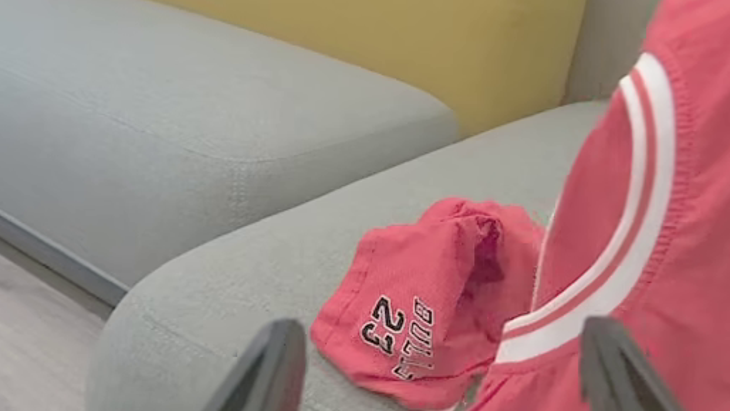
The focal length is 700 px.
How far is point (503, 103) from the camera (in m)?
1.273
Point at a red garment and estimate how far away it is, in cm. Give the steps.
Pixel: (436, 286)
Opposite edges: (375, 391), (484, 203)
Span in the image = √((484 - 375)² + (391 - 203)²) = 217 px
True span ≈ 14.0 cm
Depth = focal length · true span / span in the image = 700 · 14.0 / 217 = 45.2 cm
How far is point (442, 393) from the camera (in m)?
0.439
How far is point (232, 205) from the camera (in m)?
0.819
